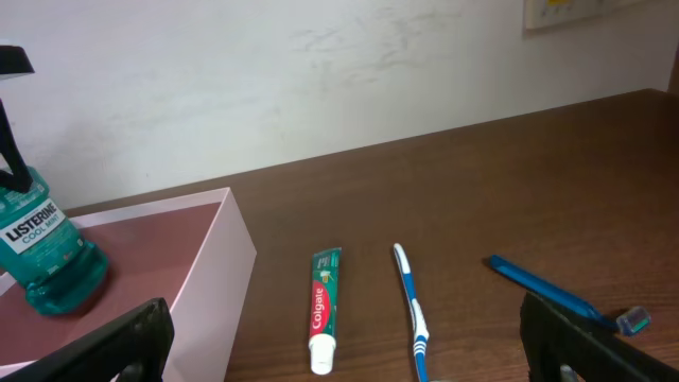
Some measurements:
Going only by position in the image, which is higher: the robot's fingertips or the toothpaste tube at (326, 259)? the toothpaste tube at (326, 259)
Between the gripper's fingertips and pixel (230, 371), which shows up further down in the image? pixel (230, 371)
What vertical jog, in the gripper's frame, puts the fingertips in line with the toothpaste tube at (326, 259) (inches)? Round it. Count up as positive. -6
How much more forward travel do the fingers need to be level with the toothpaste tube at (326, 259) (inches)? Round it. 9
